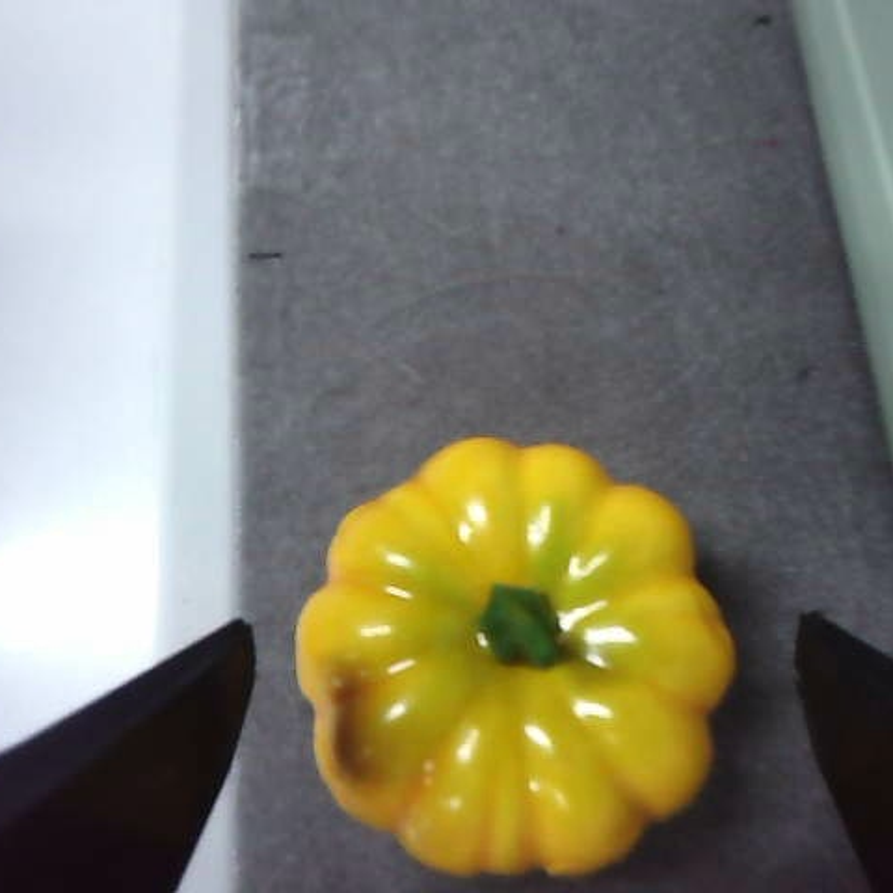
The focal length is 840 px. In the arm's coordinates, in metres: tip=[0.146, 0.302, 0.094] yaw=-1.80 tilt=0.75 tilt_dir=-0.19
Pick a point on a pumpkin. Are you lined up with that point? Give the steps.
Pumpkin: at (514, 652)
Spot straight below the gripper: (531, 645)
Error right in the picture ~ -0.003 m
Error up in the picture ~ -0.001 m
Picture right, in the arm's axes = (cos(yaw), sin(yaw)) = (cos(-1.80), sin(-1.80)) = (-0.227, -0.974)
Picture up, in the arm's axes = (-sin(yaw), cos(yaw)) = (0.974, -0.227)
Move = error right * picture right + error up * picture up = -0.003 * (-0.227, -0.974) + (-0.001) * (0.974, -0.227) = (0.000, 0.003) m
Target = tip + move = (0.146, 0.302) + (0.000, 0.003) = (0.146, 0.305) m
Distance to move = sqrt(0.000**2 + 0.003**2) = 0.003 m
Lined up (within 0.02 m)? 0.003 < 0.02, so yes
